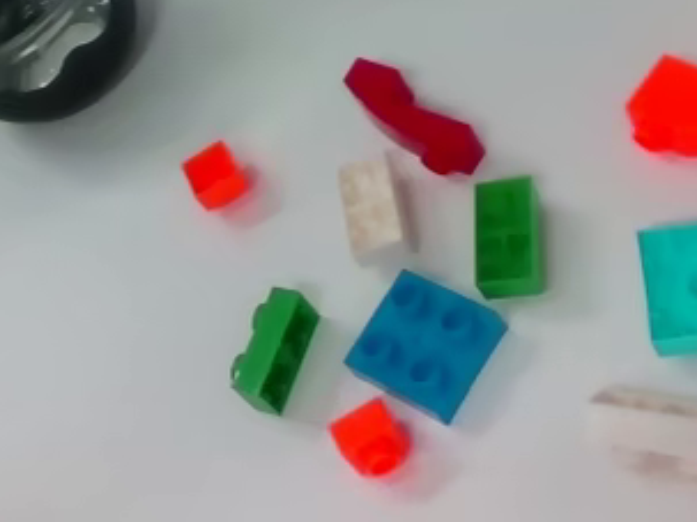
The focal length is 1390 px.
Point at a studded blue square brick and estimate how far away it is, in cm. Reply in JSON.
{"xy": [429, 339], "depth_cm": 35.9}
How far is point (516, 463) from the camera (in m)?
0.343
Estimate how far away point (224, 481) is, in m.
0.377
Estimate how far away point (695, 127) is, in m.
0.361
